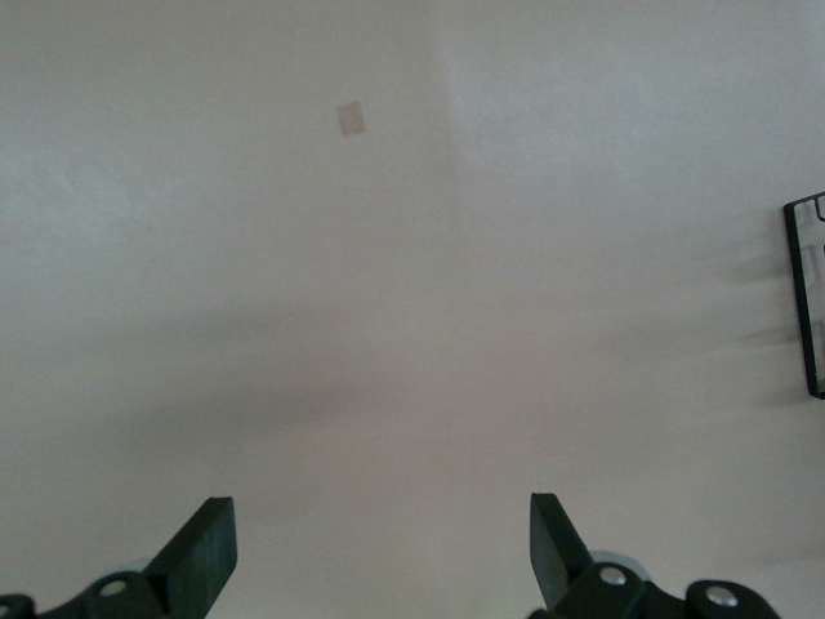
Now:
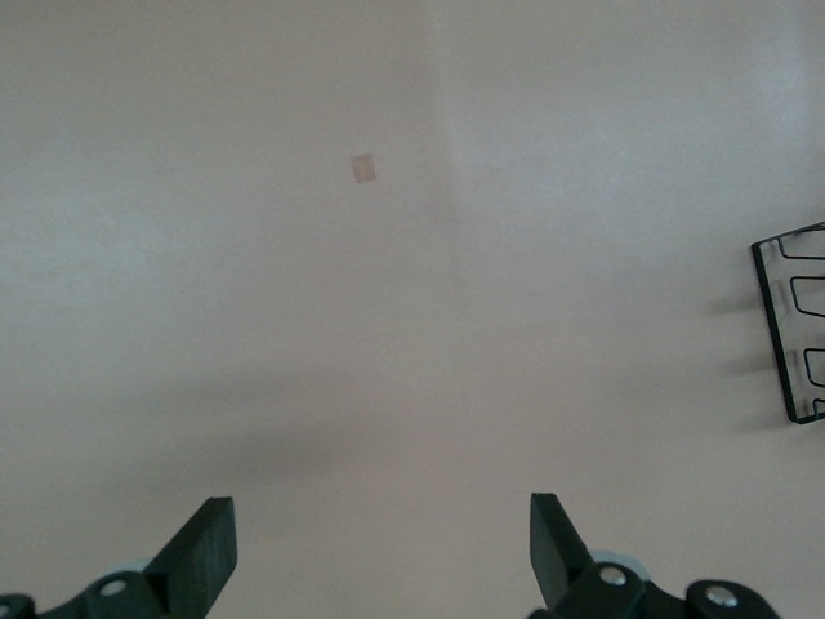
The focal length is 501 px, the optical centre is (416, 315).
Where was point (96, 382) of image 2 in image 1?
[62, 361]
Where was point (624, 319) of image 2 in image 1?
[640, 288]
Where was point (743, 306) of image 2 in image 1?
[769, 273]
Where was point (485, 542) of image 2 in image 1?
[485, 521]
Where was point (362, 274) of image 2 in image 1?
[352, 240]
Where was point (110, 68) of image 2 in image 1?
out of view
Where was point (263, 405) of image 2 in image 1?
[247, 384]
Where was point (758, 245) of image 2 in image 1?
[792, 206]
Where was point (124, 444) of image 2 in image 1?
[98, 426]
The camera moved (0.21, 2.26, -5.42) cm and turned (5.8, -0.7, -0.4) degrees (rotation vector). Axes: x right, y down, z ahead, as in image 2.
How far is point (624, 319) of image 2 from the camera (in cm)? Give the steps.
In image 1: (640, 288)
Lens distortion: small
With the camera's turn undone = (640, 288) rotated by (-5.8, 0.7, 0.4) degrees = (647, 340)
Disparity in x = 647 - 624 = 23 px
Pixels from centre = 647 - 416 = 231 px
Depth = (focal length · move right - pixels from centre · move ahead) / disparity = (501 · 0.21 - 231 · (-5.42)) / 23 = (105.21 - (-1252.02)) / 23 = 1357.23 / 23 = 59.0 cm
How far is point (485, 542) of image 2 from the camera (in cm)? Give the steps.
In image 1: (485, 521)
Lens distortion: small
With the camera's turn undone = (485, 521) rotated by (-5.8, 0.7, 0.4) degrees = (493, 584)
Disparity in y = 584 - 542 = 42 px
Pixels from centre = 584 - 315 = 269 px
Depth = (focal length · move down - pixels from centre · move ahead) / disparity = (501 · 2.26 - 269 · (-5.42)) / 42 = (1132.26 - (-1457.98)) / 42 = 2590.24 / 42 = 61.7 cm
